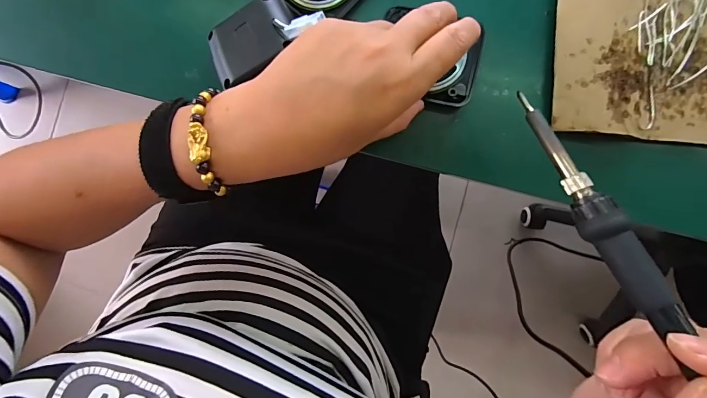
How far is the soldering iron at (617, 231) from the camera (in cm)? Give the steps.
Edge pixels: (517, 97), (697, 335)
True size across the line of sight ≈ 13.8 cm
Size in the image = √((697 - 517)² + (335 - 97)²) = 298 px
Focal length ≈ 370 px
Distance = focal length · true size / size in the image = 370 · 13.8 / 298 = 17.1 cm
